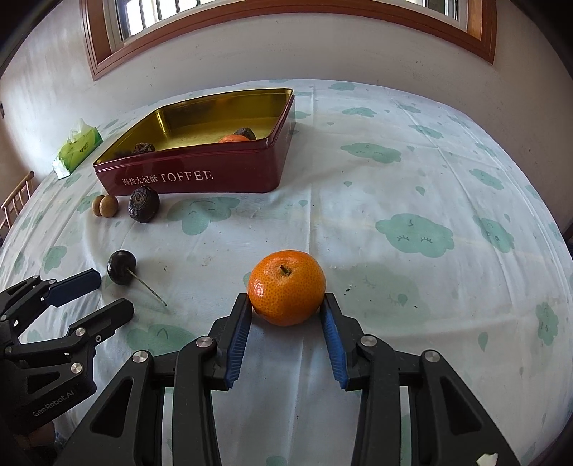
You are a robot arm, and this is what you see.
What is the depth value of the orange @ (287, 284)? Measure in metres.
0.103 m
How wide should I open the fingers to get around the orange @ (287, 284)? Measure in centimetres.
3.9 cm
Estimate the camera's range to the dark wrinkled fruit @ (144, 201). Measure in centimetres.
17.2 cm
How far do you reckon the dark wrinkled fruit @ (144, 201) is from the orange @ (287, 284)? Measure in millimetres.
160 mm
